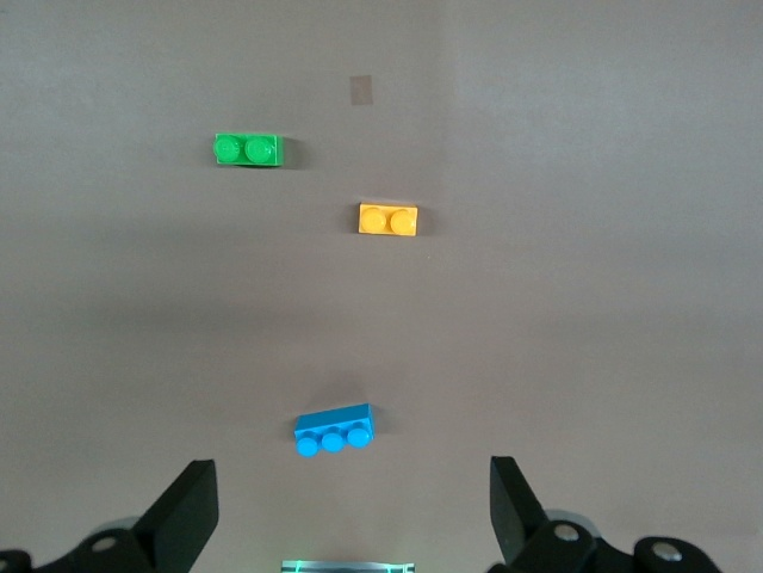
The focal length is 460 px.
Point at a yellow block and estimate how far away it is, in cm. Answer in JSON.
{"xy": [379, 220], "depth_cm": 50.2}
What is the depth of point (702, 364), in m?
0.60
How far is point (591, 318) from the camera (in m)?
0.58
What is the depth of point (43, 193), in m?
0.52
